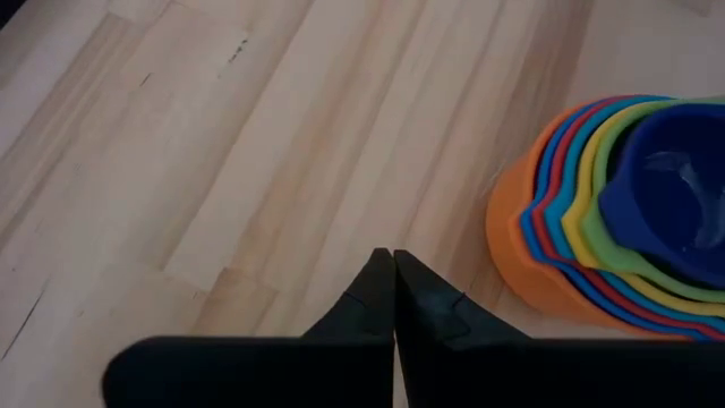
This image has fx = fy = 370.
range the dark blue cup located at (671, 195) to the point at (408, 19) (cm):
14.7
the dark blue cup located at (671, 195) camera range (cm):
11.6
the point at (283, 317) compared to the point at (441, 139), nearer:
point at (283, 317)
